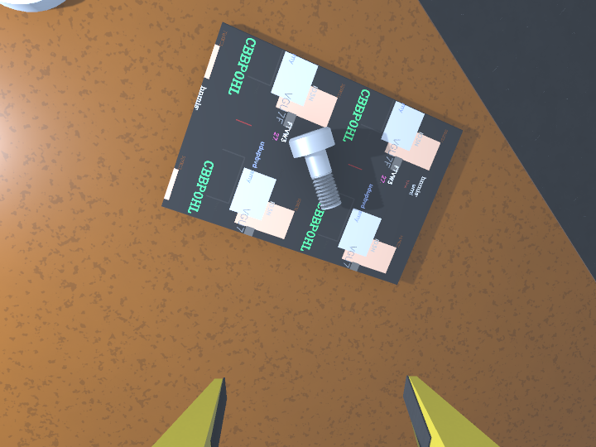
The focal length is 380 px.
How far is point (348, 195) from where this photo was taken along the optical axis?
0.366 meters

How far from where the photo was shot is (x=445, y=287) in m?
0.415

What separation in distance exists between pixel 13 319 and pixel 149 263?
13.2cm

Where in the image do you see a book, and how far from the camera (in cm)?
[276, 188], 35.4 cm

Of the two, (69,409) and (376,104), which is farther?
(69,409)

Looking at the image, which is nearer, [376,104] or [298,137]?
[298,137]

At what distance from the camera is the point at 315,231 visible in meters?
0.368

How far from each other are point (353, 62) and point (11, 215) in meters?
0.337

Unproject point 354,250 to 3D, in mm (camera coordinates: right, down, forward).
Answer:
(56, 27, 378)

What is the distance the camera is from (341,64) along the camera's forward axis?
0.353 metres

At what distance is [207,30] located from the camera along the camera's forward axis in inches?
13.01

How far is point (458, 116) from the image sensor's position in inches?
14.97

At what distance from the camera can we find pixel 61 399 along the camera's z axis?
1.225ft

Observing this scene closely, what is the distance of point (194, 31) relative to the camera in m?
0.329

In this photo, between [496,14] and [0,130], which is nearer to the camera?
[0,130]

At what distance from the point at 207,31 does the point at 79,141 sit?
0.484 feet

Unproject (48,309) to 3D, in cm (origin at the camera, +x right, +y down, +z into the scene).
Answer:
(-23.3, 8.0, 35.5)

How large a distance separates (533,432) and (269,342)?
0.360m

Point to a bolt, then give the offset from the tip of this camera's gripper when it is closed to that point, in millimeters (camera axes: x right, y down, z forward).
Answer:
(318, 163), offset (11, -112, 187)
